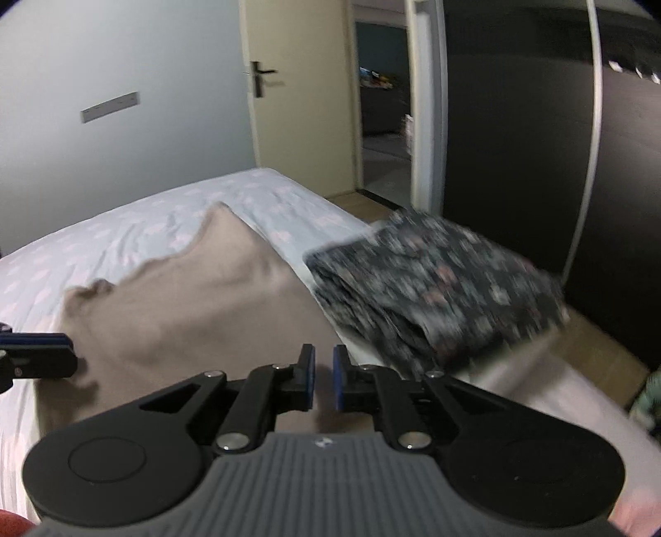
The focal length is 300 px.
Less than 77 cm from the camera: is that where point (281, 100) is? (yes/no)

No

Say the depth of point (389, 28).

About 354.9 cm.

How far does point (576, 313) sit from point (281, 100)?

My estimate is 206.6 cm.

